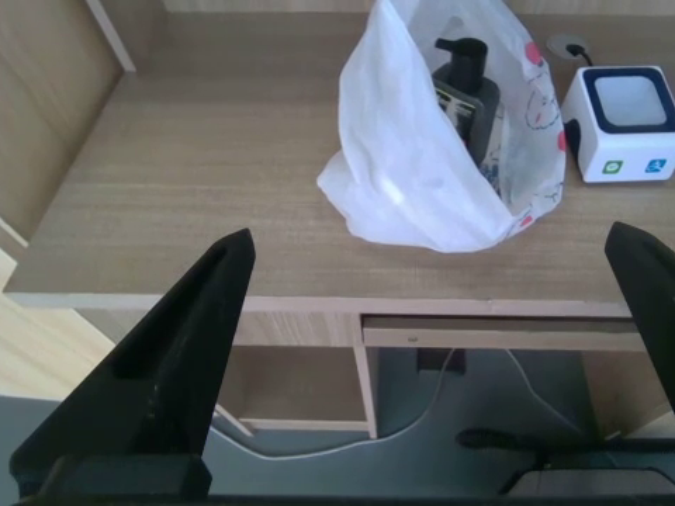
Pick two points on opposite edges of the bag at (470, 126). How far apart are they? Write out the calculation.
Real size ~ 21.9 cm
Endpoints: (339, 126), (561, 126)
Apparent size = 561 - 339 = 222 px
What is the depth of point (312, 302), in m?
0.42
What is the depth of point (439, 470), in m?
1.00
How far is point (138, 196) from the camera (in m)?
0.48
